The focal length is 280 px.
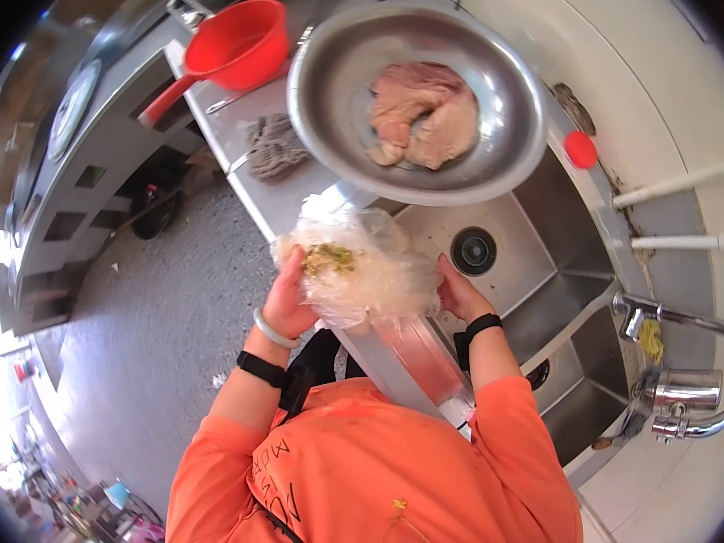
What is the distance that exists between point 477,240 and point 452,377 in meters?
0.327

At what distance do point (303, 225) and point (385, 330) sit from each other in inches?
7.54

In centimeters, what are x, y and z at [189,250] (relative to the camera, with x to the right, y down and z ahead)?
(-85.0, -11.6, 118.3)

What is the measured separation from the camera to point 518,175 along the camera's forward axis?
0.287 meters

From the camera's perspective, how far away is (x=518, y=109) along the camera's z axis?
30.5cm

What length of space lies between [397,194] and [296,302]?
17.5cm

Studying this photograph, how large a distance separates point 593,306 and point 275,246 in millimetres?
546

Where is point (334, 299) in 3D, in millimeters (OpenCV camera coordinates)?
(-32, 32, 322)

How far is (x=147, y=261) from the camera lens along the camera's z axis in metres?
1.252

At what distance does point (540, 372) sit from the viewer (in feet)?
1.976

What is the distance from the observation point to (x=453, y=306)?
18.83 inches

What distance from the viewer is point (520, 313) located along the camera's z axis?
548 millimetres

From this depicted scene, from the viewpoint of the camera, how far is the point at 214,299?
1187 millimetres

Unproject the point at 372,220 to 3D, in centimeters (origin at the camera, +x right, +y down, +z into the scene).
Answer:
(1.4, -7.0, 37.9)

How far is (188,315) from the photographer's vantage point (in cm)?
122.2

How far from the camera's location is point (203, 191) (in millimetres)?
1105
